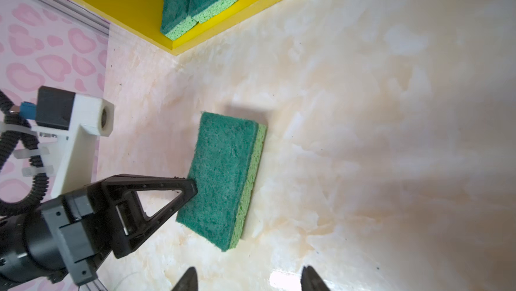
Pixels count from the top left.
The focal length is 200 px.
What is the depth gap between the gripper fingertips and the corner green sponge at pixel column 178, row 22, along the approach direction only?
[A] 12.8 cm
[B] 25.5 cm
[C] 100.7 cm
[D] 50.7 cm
B
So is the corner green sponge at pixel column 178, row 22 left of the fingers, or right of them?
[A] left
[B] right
A
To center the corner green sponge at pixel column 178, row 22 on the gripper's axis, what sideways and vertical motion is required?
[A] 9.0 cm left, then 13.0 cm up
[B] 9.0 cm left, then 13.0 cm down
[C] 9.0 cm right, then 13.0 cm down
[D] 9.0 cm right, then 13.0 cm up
A
